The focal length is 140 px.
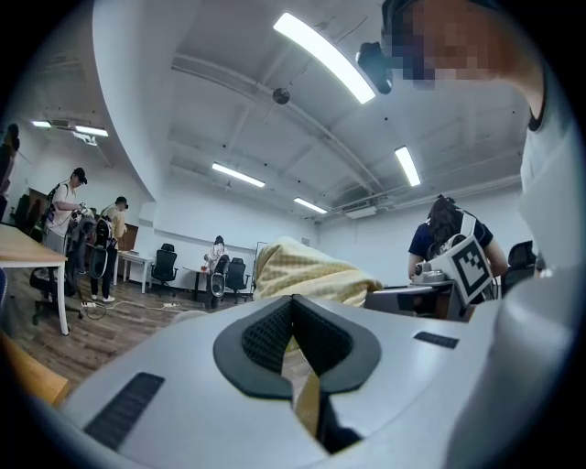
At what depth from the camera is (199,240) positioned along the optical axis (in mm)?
3201

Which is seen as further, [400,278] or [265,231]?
[265,231]

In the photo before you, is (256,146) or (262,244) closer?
(256,146)

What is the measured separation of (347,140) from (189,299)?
181.05 inches

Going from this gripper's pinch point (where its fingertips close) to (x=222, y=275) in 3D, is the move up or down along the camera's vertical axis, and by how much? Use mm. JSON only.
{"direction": "down", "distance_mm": 843}

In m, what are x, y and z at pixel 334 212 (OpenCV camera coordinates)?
(1.439, -0.595, 4.448)

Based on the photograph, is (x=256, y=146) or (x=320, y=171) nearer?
(x=256, y=146)

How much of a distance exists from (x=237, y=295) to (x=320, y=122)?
431.5 centimetres

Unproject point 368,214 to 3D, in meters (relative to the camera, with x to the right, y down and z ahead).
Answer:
(2.301, -0.479, 3.793)

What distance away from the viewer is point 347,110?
1676 millimetres

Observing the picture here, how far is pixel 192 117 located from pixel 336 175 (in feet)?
10.755

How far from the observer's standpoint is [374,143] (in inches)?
84.99

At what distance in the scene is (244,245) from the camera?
387.5 cm

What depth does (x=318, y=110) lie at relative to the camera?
69.54 inches

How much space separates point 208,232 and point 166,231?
1.069m

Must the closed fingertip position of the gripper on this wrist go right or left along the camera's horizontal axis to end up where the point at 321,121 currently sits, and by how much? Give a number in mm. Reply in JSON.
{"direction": "right", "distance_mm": 509}

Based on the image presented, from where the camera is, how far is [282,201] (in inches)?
172.97

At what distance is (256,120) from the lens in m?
1.948

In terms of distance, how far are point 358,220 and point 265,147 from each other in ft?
11.427

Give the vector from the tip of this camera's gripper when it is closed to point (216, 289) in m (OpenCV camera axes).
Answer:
(-1.467, 1.104, 2.281)

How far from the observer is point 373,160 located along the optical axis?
2593mm

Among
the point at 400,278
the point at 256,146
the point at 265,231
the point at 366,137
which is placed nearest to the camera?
the point at 366,137

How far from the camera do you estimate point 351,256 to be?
411.1 centimetres

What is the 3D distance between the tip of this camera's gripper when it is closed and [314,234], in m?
5.556

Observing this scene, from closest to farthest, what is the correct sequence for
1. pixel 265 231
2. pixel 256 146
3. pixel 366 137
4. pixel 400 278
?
pixel 366 137, pixel 256 146, pixel 400 278, pixel 265 231

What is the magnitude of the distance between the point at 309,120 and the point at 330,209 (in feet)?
8.946

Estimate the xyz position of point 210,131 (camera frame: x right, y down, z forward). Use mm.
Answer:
(-1553, -1908, 2084)
